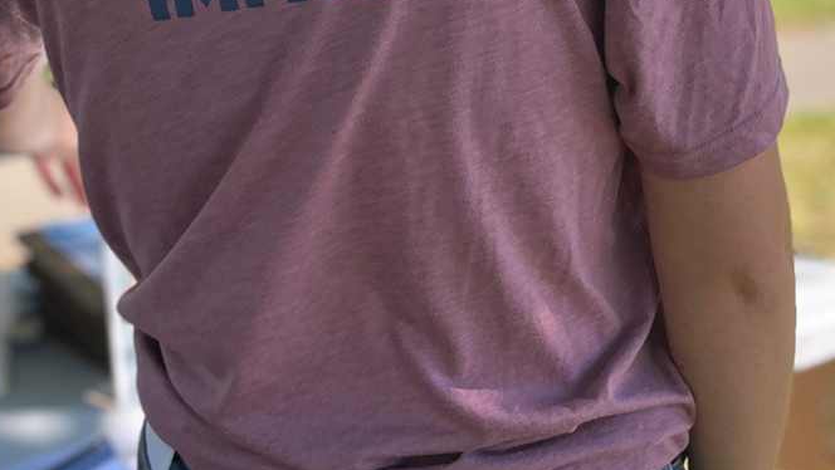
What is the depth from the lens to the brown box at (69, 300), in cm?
224.4
